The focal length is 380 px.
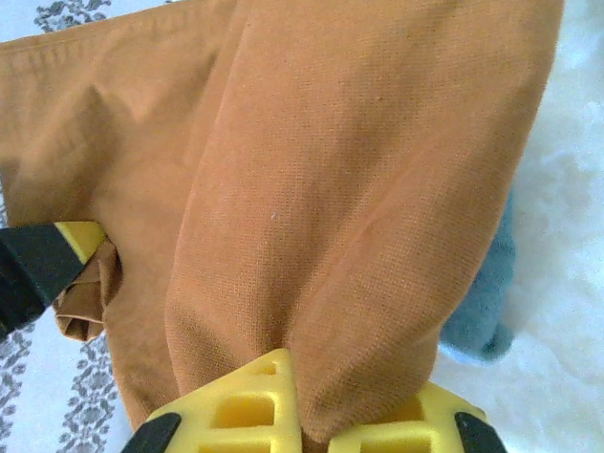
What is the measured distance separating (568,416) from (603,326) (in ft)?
0.186

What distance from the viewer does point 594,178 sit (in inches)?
8.87

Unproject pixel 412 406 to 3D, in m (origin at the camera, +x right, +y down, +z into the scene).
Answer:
(0.019, 0.032, 0.066)

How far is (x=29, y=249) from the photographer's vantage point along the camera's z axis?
9.83 inches

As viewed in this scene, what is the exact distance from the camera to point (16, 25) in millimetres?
430

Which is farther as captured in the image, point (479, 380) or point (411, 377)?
point (479, 380)

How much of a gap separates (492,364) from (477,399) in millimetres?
27

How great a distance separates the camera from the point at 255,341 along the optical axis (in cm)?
10.6

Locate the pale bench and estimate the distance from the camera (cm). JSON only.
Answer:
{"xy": [571, 236], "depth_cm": 22.9}

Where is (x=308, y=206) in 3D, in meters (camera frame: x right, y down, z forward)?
(0.002, -0.006, 0.108)

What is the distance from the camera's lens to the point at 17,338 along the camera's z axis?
49.6 centimetres

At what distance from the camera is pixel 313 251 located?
0.106m

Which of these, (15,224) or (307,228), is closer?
(307,228)

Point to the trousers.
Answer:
(312, 160)

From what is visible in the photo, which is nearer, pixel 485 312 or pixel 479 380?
pixel 485 312

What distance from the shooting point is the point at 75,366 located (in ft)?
1.807

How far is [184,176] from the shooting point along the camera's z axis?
0.237 m

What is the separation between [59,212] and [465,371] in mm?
312

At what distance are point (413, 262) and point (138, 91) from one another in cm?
22.9
